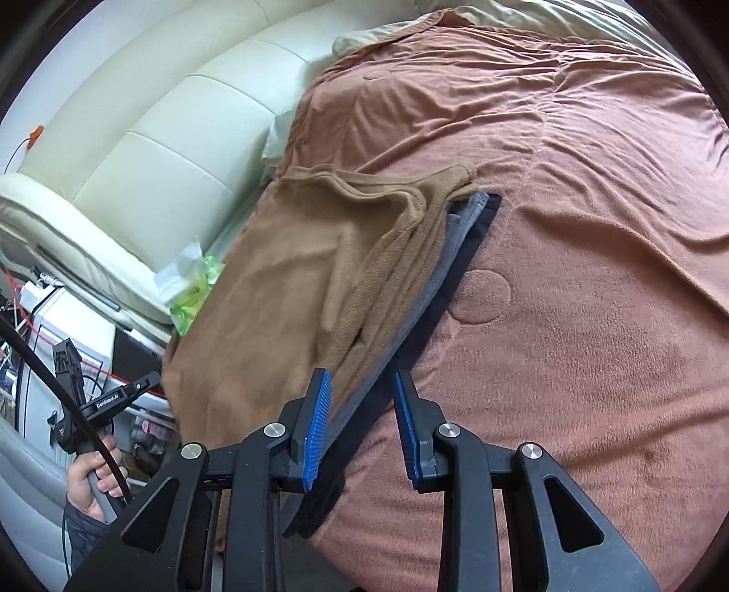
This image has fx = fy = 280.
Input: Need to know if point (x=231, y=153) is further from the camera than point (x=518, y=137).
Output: yes
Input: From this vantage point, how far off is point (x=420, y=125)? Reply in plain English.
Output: 40.5 centimetres from the camera.
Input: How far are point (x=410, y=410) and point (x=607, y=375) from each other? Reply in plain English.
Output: Looks like 16.7 centimetres.
